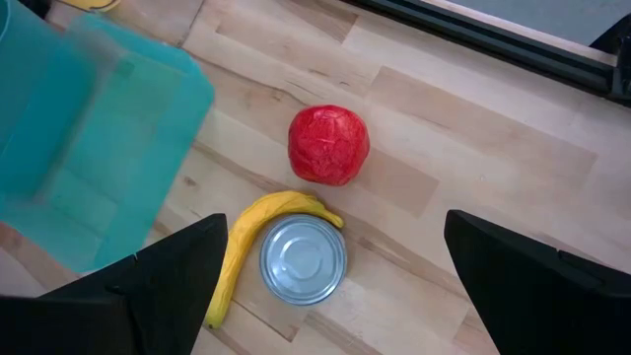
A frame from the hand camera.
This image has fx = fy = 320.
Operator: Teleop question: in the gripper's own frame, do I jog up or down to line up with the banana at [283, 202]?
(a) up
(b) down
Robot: (b) down
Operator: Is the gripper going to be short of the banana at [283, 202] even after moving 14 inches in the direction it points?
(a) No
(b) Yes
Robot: (a) No
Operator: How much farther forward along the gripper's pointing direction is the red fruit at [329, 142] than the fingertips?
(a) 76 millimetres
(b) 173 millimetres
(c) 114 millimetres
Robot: (b) 173 millimetres
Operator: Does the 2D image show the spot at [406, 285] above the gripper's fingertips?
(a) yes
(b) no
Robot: (b) no
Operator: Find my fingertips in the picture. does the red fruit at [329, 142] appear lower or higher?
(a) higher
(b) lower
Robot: (a) higher
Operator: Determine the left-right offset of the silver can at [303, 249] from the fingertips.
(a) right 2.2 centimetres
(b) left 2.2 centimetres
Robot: (b) left 2.2 centimetres
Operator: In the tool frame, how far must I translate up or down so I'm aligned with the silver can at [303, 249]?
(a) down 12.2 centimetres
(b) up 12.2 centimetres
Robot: (a) down 12.2 centimetres
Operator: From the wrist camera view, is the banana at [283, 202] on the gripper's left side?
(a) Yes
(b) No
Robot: (a) Yes
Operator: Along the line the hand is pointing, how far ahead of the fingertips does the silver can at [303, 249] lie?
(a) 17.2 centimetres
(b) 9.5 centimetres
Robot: (a) 17.2 centimetres
